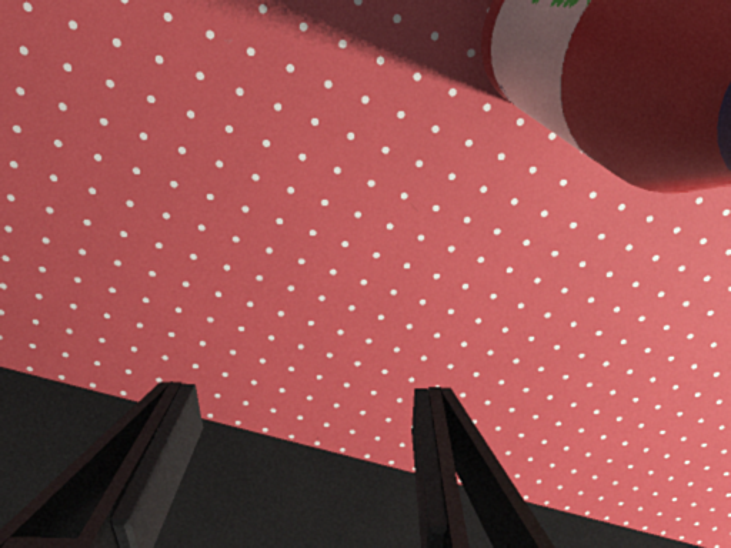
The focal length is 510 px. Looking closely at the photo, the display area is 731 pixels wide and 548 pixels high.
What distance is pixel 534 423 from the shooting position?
0.904 ft

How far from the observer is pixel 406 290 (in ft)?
0.762

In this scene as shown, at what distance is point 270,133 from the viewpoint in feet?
0.643

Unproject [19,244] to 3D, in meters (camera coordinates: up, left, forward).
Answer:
(0.012, 0.144, 0.214)

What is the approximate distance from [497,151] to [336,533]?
0.995ft

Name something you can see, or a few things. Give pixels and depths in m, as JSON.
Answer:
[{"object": "bottle", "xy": [623, 83], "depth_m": 0.097}]

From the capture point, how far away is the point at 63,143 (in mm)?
195

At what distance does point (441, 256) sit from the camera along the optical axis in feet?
0.736

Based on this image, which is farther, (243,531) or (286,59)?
(243,531)

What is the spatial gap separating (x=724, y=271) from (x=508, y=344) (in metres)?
0.101

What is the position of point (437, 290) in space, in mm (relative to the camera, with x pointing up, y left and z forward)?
(-7, -33, 233)

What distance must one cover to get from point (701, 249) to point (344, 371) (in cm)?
17.2

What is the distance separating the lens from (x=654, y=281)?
235mm

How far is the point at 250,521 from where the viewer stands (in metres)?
0.358

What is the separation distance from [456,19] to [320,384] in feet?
0.566

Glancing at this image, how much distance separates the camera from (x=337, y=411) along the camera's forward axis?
26.7cm

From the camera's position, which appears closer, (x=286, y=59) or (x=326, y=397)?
(x=286, y=59)

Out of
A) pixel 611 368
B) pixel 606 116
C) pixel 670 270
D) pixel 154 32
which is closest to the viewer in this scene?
pixel 606 116
